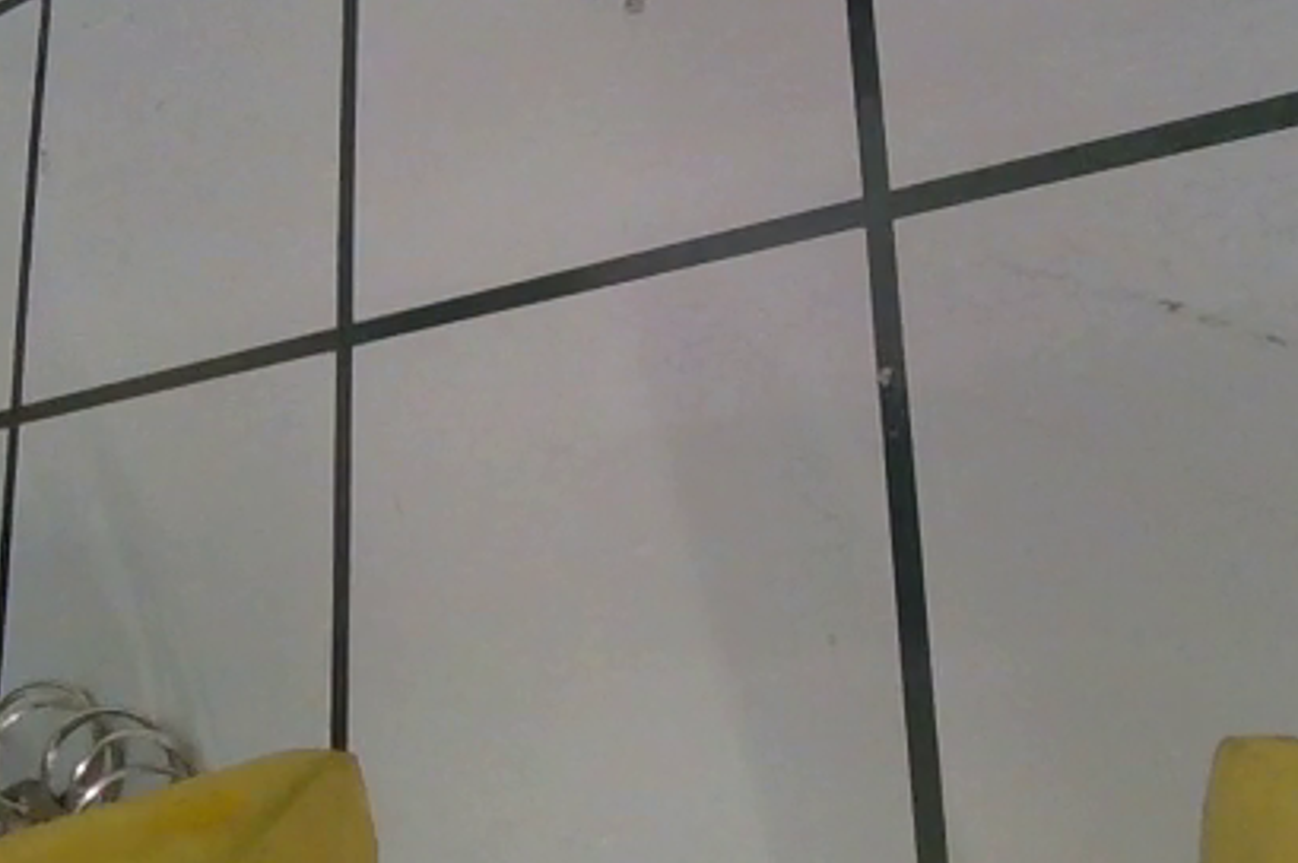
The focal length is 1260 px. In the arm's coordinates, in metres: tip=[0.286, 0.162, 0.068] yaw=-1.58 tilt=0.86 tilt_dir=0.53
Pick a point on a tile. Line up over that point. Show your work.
Tile: pixel (607, 55)
Going straight down, the gripper lands at: (1049, 755)
Error right in the picture ≈ -0.061 m
Error up in the picture ≈ 0.101 m
Picture right, in the arm's axes = (cos(yaw), sin(yaw)) = (cos(-1.58), sin(-1.58)) = (-0.009, -1.000)
Picture up, in the arm's axes = (-sin(yaw), cos(yaw)) = (1.000, -0.009)
Move = error right * picture right + error up * picture up = -0.061 * (-0.009, -1.000) + 0.101 * (1.000, -0.009) = (0.102, 0.060) m
New position = tip + move = (0.286, 0.162) + (0.102, 0.060) = (0.388, 0.222) m
Distance to move = sqrt(0.102^2 + 0.060^2) = 0.118 m
Lined up to begin with (within 0.02 m)? 0.118 >= 0.02, so no
